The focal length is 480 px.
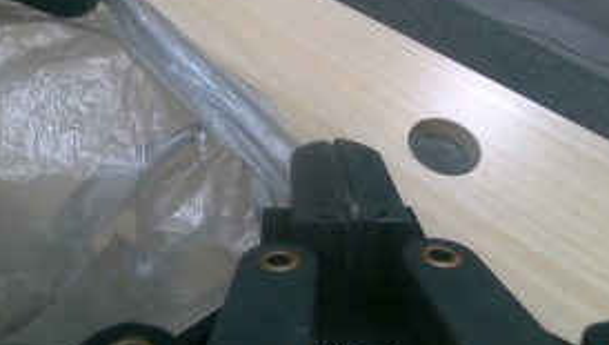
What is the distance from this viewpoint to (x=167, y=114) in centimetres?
14.6

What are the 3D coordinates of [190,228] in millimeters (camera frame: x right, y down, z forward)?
(-36, 17, 151)

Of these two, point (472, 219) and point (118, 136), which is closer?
point (118, 136)

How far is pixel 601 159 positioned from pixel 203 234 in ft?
1.007

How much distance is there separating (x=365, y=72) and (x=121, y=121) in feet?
0.843

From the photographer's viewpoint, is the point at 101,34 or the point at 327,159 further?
the point at 101,34

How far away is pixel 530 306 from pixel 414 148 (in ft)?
0.392

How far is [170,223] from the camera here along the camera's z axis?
14.9 centimetres

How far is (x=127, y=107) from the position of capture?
0.472 ft

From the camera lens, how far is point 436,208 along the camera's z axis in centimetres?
30.5

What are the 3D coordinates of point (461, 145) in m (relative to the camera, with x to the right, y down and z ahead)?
(0.109, -0.019, 0.341)

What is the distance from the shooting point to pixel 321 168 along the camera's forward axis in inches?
4.16

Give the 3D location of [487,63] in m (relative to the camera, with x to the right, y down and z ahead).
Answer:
(0.519, -0.311, 1.376)

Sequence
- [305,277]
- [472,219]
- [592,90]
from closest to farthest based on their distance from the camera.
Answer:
[305,277]
[472,219]
[592,90]

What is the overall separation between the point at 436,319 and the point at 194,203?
106mm

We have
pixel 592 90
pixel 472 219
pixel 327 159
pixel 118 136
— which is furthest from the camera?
pixel 592 90

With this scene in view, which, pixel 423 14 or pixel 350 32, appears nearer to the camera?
pixel 350 32

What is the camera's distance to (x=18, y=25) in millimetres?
133

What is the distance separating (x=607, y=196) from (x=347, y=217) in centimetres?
30.9

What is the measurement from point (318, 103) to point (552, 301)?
189 mm

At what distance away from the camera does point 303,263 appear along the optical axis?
0.070 m

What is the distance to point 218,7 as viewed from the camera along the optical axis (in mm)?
400

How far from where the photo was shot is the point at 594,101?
1.329 meters
